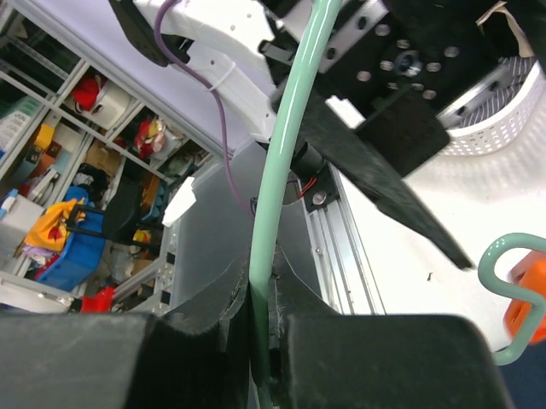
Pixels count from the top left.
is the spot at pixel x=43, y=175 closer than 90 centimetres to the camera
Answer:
Nope.
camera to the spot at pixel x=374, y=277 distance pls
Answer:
48.2 centimetres.
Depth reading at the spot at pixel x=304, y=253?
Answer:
59.7 centimetres.
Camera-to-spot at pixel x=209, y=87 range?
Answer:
48.4 centimetres.
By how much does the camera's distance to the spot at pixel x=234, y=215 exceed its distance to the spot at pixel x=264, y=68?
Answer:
48.7 centimetres.
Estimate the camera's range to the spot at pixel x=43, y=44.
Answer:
223.7 centimetres.
